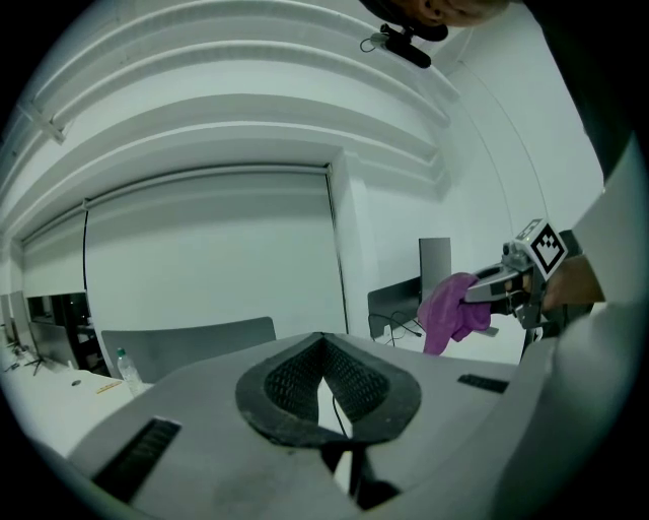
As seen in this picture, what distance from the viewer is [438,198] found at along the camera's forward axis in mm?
1151

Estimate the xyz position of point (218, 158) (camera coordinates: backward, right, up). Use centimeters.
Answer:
(-63.7, -55.7, 52.8)

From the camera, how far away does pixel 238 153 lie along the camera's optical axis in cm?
64.9

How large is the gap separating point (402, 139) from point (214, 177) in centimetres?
133.0

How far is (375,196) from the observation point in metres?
0.851

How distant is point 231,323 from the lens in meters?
0.455

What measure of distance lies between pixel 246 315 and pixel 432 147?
190.5cm

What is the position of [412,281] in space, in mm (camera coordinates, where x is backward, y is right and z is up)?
(-783, 501, -135)

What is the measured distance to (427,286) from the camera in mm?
593

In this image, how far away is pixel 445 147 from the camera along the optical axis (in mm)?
999

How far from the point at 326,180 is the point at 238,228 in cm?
61.2

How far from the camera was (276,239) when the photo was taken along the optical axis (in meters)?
0.800

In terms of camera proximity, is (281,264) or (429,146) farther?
(429,146)

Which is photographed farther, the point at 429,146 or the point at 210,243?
the point at 429,146

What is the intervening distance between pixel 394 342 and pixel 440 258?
0.513 meters

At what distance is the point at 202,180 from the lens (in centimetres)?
65.7
